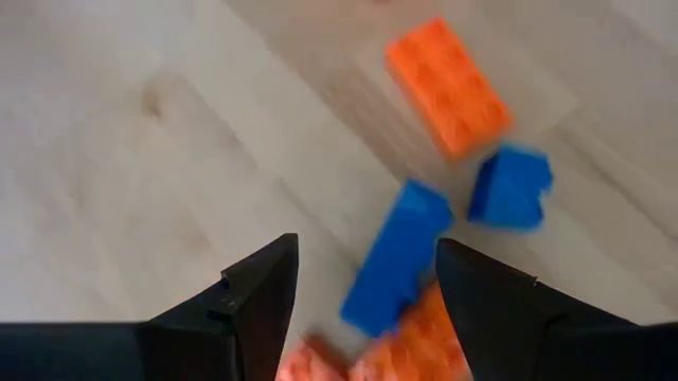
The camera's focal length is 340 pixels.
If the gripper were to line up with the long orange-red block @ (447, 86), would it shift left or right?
right
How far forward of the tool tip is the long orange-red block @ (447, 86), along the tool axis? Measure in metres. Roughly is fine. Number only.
0.07
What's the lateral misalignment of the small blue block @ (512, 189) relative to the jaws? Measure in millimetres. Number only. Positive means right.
57
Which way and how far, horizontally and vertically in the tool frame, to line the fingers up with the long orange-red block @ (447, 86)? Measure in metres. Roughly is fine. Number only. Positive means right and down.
(0.04, -0.05)
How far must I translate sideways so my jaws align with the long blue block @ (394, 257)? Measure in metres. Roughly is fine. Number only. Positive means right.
0.01
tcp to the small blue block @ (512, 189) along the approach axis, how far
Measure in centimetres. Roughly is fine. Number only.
3
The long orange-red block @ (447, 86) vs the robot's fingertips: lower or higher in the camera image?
higher
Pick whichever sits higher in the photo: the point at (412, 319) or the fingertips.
the fingertips
